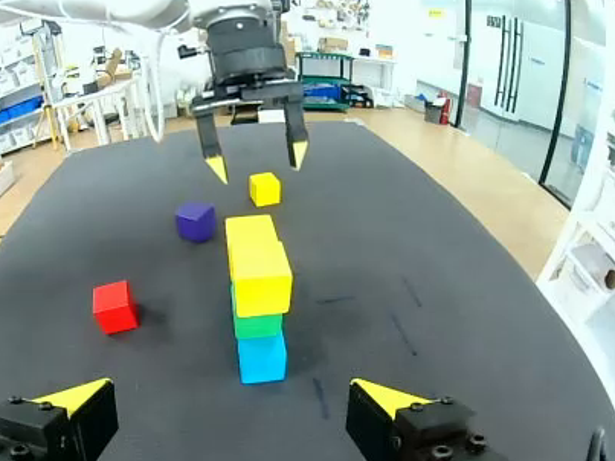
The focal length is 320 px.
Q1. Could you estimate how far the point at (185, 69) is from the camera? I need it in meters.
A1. 3.469

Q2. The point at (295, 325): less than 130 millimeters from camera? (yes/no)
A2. No.

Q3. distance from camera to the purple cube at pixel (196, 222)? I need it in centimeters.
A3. 31.2

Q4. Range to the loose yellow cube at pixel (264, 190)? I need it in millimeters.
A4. 388

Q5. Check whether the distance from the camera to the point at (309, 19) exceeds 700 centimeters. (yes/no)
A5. No.

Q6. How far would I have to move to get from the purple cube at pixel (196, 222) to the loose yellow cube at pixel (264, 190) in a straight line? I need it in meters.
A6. 0.105

